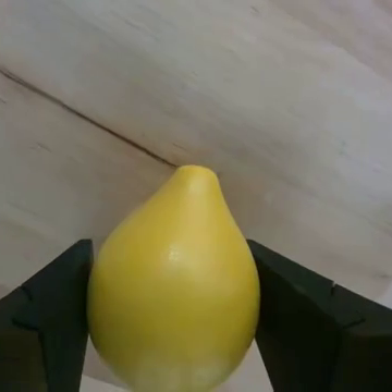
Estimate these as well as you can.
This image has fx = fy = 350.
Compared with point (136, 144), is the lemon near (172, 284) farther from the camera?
no
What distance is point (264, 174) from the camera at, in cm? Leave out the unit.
11.6
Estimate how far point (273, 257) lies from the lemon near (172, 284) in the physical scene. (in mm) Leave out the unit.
31
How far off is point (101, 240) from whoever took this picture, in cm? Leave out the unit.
11.2
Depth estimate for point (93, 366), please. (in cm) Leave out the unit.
12.6
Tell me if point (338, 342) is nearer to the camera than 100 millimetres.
yes
